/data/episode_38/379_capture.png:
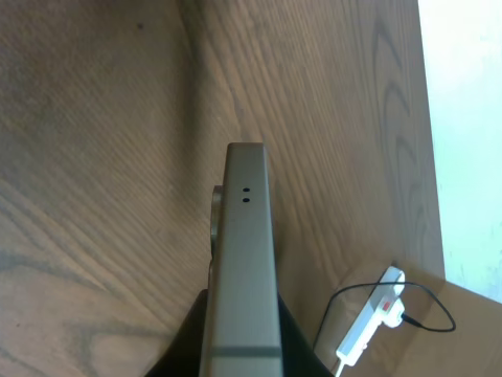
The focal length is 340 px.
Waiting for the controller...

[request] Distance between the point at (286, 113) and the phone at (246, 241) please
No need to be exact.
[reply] ~11 inches
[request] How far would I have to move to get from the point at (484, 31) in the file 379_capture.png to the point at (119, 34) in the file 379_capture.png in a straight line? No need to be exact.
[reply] ~19 inches
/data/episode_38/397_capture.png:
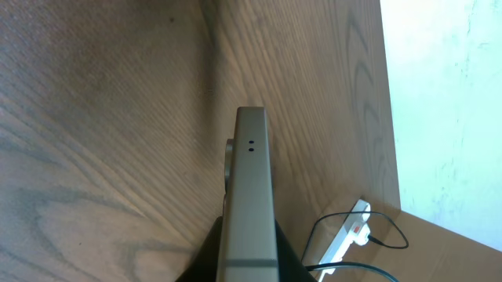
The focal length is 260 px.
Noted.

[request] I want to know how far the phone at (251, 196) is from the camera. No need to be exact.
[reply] ~3 inches
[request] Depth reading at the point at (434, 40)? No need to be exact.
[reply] ~18 inches
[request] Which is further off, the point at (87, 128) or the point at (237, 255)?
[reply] The point at (87, 128)
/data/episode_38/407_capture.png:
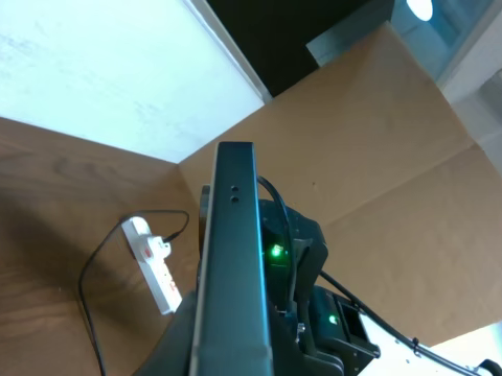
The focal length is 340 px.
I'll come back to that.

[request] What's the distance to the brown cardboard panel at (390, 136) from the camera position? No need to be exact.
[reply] ~37 inches
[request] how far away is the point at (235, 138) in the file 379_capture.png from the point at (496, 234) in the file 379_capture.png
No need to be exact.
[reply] ~28 inches
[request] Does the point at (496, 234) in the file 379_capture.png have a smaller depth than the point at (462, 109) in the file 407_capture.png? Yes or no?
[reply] Yes
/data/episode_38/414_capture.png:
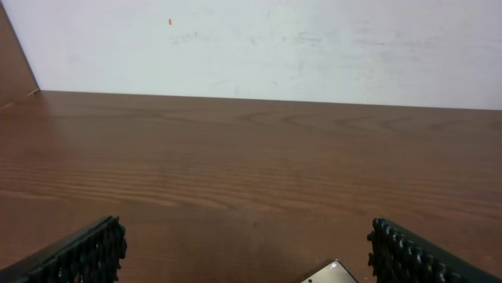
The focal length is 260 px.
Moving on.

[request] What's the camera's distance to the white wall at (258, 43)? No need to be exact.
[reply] ~22 inches
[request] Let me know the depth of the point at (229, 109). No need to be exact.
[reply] ~22 inches
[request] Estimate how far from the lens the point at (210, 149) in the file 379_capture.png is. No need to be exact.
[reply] ~12 inches
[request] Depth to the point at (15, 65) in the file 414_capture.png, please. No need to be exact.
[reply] ~22 inches
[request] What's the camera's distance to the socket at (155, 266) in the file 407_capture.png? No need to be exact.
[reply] ~27 inches
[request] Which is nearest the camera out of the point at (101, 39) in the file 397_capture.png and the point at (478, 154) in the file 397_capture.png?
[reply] The point at (101, 39) in the file 397_capture.png
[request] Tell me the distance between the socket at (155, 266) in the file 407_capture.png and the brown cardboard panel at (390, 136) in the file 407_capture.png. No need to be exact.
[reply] ~28 inches
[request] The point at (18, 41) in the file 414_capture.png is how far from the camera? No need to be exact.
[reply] ~22 inches
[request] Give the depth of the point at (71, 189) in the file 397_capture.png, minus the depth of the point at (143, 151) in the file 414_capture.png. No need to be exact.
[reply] -8 inches
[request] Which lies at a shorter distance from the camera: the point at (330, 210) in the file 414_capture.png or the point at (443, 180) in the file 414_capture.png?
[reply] The point at (330, 210) in the file 414_capture.png
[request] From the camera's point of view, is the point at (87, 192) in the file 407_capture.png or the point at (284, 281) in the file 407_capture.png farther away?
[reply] The point at (87, 192) in the file 407_capture.png
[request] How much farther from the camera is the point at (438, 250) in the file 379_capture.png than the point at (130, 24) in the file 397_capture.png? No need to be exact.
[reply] 27 inches
